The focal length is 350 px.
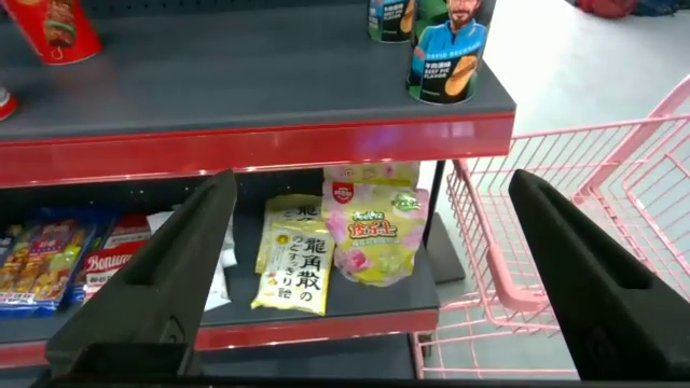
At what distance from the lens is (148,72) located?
39.1 cm

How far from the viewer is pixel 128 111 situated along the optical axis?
33.1cm

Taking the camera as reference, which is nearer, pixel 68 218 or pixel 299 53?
pixel 299 53

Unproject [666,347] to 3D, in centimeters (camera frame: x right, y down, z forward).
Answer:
(6.0, 2.8, 6.5)

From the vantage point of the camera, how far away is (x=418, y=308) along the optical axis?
63.2cm

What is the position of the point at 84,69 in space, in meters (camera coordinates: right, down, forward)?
(-0.295, -0.146, 0.403)

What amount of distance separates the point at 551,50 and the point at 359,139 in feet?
9.27

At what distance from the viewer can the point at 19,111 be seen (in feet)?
1.11

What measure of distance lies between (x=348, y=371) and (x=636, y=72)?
8.940 feet

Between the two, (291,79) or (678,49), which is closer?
(291,79)

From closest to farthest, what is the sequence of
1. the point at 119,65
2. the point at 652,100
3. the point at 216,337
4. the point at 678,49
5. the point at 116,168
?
the point at 116,168 < the point at 119,65 < the point at 216,337 < the point at 652,100 < the point at 678,49

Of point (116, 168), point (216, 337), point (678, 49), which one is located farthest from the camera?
point (678, 49)

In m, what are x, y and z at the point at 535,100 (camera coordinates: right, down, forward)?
(1.178, -0.576, 2.112)

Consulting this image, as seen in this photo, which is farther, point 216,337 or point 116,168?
point 216,337

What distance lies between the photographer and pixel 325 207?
58.7 centimetres

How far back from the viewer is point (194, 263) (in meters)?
0.09

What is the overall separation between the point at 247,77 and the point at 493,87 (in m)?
0.25

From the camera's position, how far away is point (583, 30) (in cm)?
267.3

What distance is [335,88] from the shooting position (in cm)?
34.7

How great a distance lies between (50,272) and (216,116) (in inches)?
23.61

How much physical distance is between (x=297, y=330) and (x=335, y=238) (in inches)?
7.10

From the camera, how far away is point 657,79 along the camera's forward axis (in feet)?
7.45

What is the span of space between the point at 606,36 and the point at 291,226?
3.16 meters
